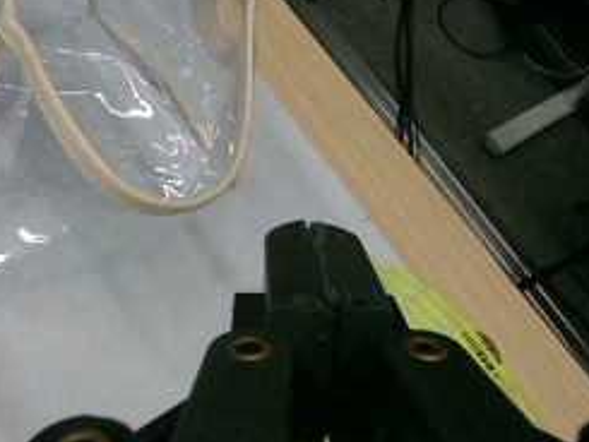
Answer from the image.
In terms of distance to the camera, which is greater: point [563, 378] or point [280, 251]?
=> point [563, 378]
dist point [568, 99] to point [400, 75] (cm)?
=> 50.5
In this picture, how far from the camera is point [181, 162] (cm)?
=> 41.2
